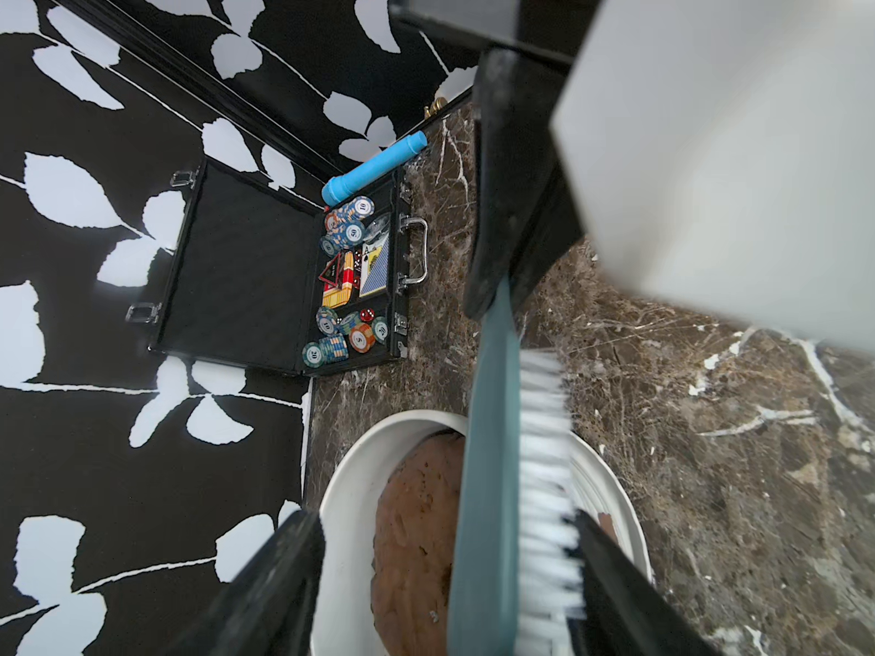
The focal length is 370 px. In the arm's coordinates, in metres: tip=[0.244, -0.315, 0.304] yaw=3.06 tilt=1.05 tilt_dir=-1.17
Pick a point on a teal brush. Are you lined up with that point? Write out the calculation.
Teal brush: at (517, 578)
Spot straight below the gripper: (665, 495)
Error right in the picture ≈ 0.030 m, ignoring height (the point only appears left of the landing spot because of the viewpoint)
Error up in the picture ≈ -0.006 m
Picture right, in the arm's axes = (cos(yaw), sin(yaw)) = (cos(3.06), sin(3.06)) = (-0.997, 0.082)
Picture up, in the arm's axes = (-sin(yaw), cos(yaw)) = (-0.082, -0.997)
Move = error right * picture right + error up * picture up = 0.030 * (-0.997, 0.082) + (-0.006) * (-0.082, -0.997) = (-0.029, 0.008) m
Target = tip + move = (0.244, -0.315) + (-0.029, 0.008) = (0.215, -0.307) m
Distance to move = sqrt((-0.029)^2 + 0.008^2) = 0.030 m
Lined up (within 0.02 m)? 0.030 >= 0.02, so no
